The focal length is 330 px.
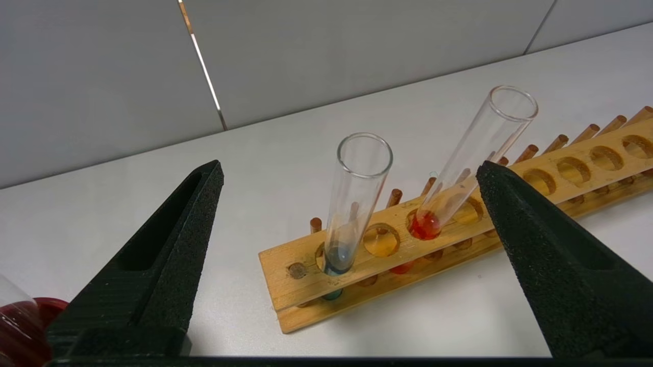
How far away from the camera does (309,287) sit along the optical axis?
0.609 ft

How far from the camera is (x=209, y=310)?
262 millimetres

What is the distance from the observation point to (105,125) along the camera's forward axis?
0.31 meters

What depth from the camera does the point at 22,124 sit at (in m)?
0.28

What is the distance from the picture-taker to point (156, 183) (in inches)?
12.97

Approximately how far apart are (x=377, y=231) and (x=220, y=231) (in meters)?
0.16

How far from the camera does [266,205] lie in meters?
0.32

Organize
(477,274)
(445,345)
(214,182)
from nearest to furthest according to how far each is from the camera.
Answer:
(214,182), (445,345), (477,274)

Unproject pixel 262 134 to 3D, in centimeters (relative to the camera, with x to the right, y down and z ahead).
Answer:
(-6.7, -5.2, 36.4)

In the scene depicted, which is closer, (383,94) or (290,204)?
(290,204)

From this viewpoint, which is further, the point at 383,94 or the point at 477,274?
the point at 383,94

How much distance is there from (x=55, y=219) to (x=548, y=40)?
610mm

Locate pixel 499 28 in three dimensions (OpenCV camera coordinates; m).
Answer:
(0.209, -0.181, 0.387)

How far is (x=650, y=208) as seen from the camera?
1.021 ft

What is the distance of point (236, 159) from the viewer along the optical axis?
0.34 m

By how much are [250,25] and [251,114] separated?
10.5cm

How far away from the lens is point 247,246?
292 mm

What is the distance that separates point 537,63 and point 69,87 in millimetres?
524

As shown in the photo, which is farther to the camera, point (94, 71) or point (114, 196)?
point (114, 196)

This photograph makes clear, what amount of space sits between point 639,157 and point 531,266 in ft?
0.79

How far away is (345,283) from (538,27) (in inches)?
16.58

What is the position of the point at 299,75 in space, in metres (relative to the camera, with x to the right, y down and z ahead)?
(-0.025, -0.110, 0.343)

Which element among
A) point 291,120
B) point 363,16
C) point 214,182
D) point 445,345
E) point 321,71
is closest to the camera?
point 214,182
